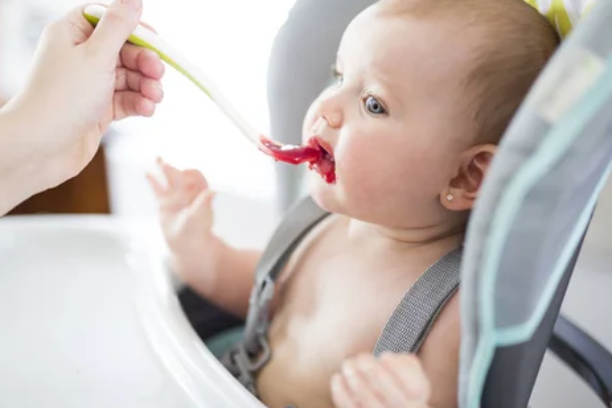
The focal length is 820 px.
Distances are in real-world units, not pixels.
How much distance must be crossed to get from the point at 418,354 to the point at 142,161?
88cm

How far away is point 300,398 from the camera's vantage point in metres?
0.63

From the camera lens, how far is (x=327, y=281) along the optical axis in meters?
0.68

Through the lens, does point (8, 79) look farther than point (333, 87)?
Yes

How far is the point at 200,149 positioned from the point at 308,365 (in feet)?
1.83

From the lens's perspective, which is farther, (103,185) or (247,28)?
(103,185)

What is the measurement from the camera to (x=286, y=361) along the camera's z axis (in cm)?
66

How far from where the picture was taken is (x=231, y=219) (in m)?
1.22

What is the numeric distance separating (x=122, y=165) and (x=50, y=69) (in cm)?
91

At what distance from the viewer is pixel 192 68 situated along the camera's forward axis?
23.7 inches

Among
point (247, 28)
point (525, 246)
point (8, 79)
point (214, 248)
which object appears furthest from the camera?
point (8, 79)

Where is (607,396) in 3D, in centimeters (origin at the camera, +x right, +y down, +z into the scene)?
(22, 14, 61)

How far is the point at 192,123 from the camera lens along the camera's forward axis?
1137 mm

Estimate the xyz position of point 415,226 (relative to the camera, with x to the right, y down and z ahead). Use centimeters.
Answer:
(8, 2, 63)

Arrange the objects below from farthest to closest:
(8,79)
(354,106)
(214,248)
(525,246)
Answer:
(8,79) → (214,248) → (354,106) → (525,246)

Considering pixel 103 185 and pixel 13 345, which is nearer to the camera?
pixel 13 345

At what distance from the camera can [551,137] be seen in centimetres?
40

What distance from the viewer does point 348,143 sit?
23.5 inches

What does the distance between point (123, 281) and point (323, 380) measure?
0.70 ft

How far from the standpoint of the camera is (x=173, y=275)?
0.74m

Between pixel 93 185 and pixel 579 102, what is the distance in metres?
1.19

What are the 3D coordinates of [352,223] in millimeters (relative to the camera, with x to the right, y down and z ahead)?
(40, 17, 707)

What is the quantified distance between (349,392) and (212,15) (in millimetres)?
698
